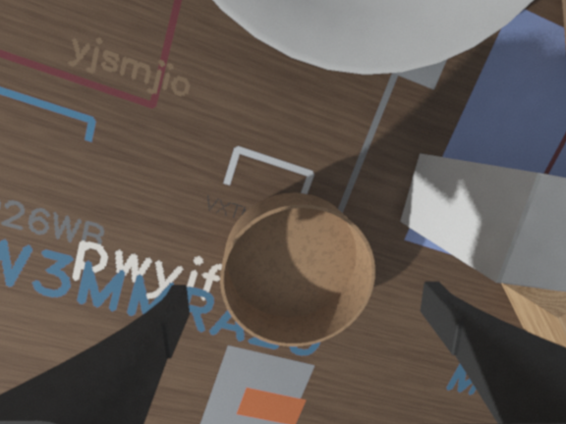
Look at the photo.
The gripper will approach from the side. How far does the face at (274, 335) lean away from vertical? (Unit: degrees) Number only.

0

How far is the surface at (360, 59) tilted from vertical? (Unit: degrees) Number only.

62

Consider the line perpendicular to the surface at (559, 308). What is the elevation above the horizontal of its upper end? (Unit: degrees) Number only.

0

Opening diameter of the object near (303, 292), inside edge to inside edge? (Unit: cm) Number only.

7

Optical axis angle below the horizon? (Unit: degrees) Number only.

73

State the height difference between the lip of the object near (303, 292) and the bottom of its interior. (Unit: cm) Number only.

2

